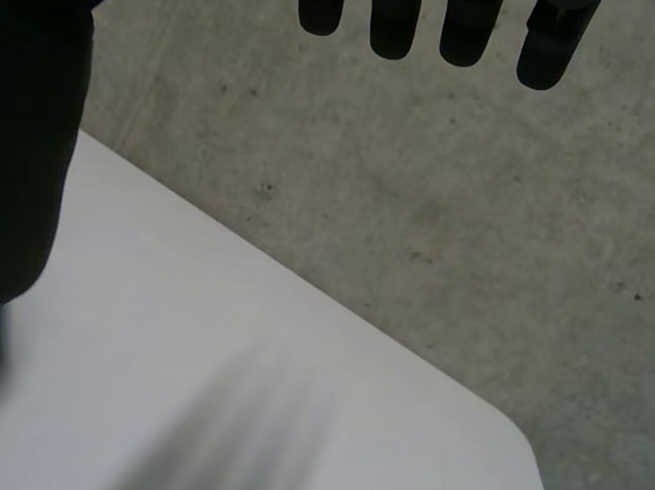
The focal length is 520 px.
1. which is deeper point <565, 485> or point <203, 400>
point <565, 485>
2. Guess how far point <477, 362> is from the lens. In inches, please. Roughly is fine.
roughly 27 in
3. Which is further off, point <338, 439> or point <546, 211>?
point <546, 211>
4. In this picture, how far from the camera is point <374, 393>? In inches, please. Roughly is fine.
roughly 21 in
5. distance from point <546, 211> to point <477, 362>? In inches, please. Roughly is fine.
roughly 8 in
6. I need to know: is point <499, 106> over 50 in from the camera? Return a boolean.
false
